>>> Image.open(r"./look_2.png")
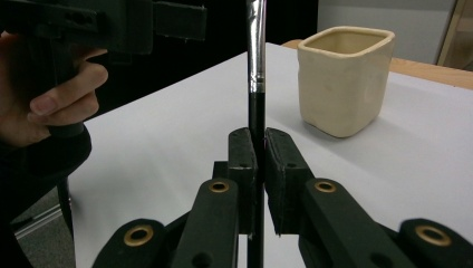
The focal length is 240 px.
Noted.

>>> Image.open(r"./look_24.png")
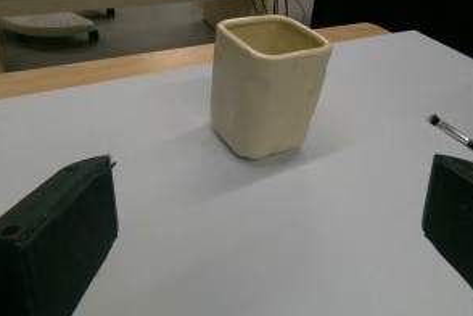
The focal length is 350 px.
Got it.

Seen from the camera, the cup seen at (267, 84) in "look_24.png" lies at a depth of 0.27 metres.
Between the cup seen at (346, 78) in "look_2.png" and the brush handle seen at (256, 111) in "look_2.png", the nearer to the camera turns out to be the brush handle.
